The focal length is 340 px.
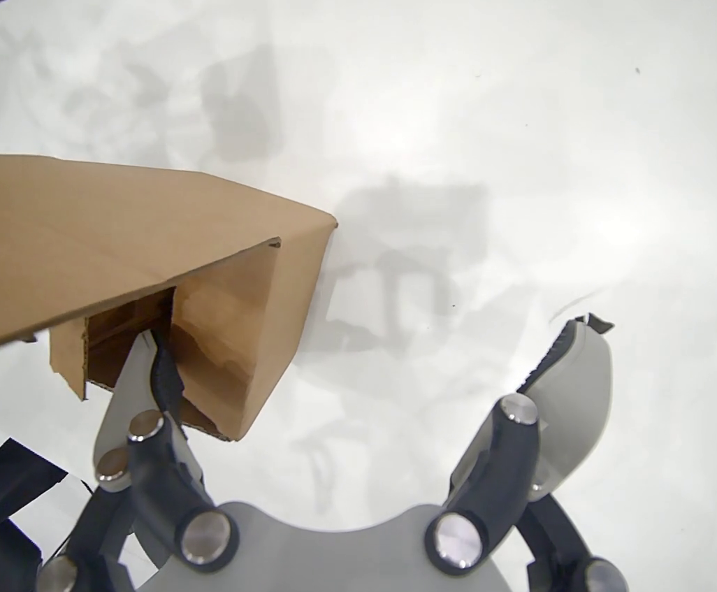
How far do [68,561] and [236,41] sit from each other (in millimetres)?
197

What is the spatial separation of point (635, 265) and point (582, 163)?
0.05 meters

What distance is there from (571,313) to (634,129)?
82 mm

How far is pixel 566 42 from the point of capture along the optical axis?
0.13 meters

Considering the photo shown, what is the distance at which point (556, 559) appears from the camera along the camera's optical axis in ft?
0.23

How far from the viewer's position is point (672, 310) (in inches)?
6.03

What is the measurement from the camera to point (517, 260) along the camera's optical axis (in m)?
0.16

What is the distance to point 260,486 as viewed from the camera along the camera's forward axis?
0.23 metres

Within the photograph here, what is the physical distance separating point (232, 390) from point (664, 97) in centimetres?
20.3

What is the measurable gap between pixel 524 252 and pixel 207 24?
183 millimetres

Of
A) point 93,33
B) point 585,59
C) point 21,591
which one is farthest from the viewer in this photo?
point 21,591

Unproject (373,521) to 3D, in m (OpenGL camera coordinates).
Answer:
(0.009, -0.156, -0.222)

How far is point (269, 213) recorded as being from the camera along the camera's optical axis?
0.13 meters

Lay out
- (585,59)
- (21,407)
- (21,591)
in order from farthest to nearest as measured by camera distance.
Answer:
1. (21,591)
2. (21,407)
3. (585,59)

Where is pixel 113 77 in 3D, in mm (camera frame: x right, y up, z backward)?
(-130, 116, -167)

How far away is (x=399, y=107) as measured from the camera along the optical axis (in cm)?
15.0

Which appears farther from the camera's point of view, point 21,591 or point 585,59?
point 21,591

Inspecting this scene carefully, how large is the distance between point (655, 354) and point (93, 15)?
332 millimetres

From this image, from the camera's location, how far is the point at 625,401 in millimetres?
169

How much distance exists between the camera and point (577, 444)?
0.232 feet

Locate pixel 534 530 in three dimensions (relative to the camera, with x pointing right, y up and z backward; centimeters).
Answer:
(4.2, -5.6, -7.7)

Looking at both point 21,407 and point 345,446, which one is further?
point 21,407

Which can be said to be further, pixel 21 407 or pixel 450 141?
pixel 21 407
